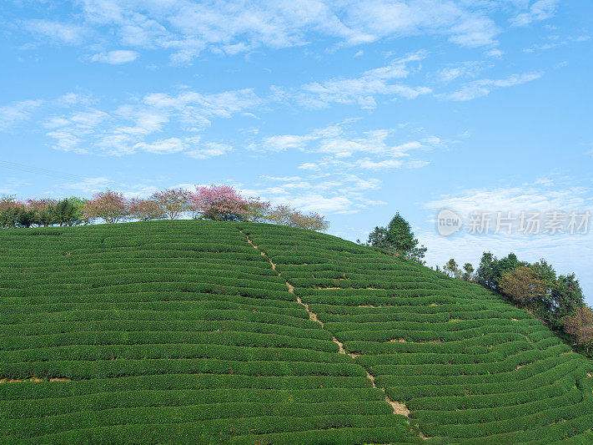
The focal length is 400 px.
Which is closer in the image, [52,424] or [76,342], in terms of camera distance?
[52,424]

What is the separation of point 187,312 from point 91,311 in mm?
4838

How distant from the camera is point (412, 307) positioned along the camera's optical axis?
1136 inches

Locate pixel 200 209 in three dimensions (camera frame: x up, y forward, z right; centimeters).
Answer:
(154, 4675, -1128)

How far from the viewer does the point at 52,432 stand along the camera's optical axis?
45.4 feet

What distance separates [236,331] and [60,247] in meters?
17.7

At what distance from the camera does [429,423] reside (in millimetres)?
17961

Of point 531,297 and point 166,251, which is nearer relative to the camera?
point 166,251

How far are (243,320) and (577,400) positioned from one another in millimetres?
20503

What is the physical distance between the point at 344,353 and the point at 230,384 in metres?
7.06

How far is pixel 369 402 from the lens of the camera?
1808 centimetres

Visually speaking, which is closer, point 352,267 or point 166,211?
point 352,267

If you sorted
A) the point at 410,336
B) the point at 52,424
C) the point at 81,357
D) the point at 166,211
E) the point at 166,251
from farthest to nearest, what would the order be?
the point at 166,211 → the point at 166,251 → the point at 410,336 → the point at 81,357 → the point at 52,424

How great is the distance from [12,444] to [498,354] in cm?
2558

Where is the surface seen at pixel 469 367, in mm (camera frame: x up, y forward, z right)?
(-8362, 23200, 9970)

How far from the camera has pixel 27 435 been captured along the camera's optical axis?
1352cm

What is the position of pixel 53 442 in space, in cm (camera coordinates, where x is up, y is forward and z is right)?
(-747, 1338, -823)

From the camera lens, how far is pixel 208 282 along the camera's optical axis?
2550 centimetres

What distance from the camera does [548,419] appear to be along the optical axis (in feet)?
68.9

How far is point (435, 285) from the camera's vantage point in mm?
34053

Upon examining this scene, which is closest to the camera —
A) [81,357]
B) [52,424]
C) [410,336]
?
[52,424]

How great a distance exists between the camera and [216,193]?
46013 millimetres

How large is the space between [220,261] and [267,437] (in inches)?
625
